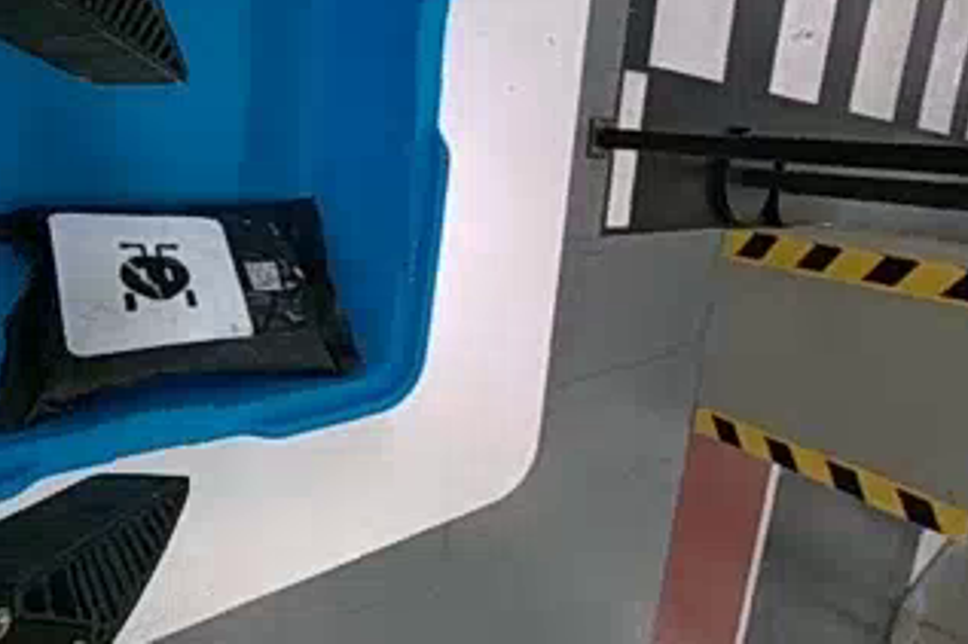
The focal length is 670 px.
open gripper how much for the white label at 148,285? Answer: About 6.3 cm.
Give the depth of the black packet relative to the camera. Answer: The camera is 27.1 cm from the black packet.
i need the depth for the white label at 148,285 Answer: Its depth is about 24.2 cm.
